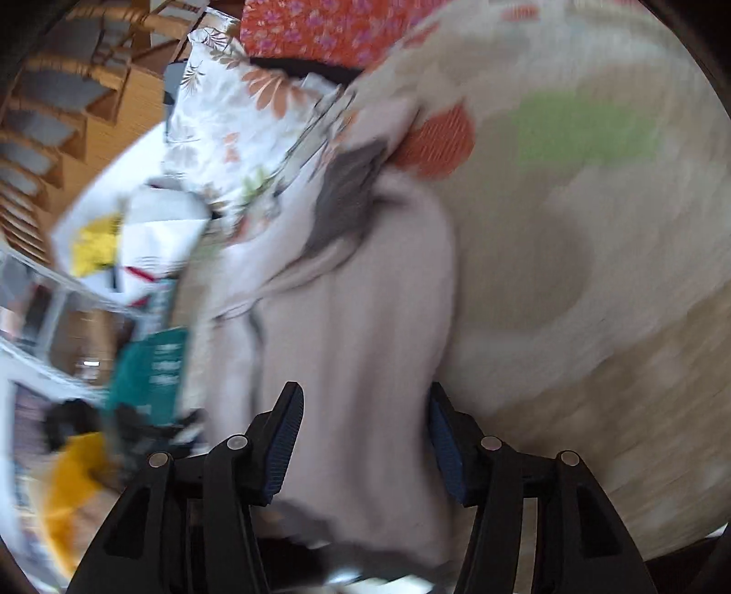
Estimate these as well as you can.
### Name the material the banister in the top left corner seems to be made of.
Wood

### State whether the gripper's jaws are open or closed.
Open

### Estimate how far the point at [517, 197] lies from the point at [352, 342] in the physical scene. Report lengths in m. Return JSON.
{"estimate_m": 0.118}

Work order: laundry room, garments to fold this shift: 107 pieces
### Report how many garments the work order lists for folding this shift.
The work order lists 107 pieces to fold.

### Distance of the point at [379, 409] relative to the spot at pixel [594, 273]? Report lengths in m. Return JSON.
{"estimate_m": 0.113}

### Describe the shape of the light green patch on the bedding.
A rounded, elongated blob

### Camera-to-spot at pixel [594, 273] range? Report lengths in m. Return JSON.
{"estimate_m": 0.079}

